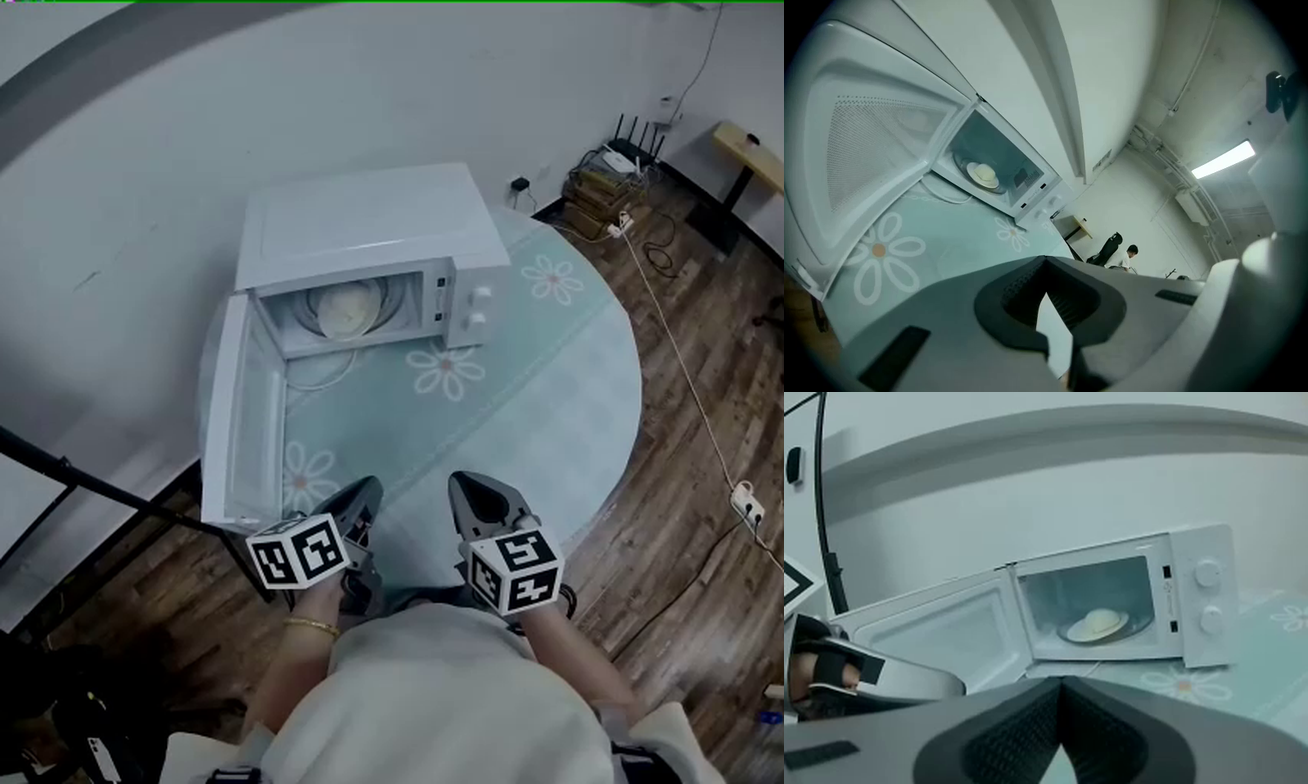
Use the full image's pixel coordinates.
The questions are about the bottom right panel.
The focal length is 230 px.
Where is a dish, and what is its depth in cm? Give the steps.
Position in the image: (1099, 625)
Opposite edges: (1069, 639), (1122, 612)
Size in pixels = sqrt((1122 - 1069)**2 + (639 - 612)**2) = 59 px
Real size ~ 14.1 cm
Depth = focal length * real size / size in pixels = 230 * 14.1 / 59 = 55.0 cm
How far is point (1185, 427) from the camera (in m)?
0.984
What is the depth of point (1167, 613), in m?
0.398
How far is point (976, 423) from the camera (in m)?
0.699
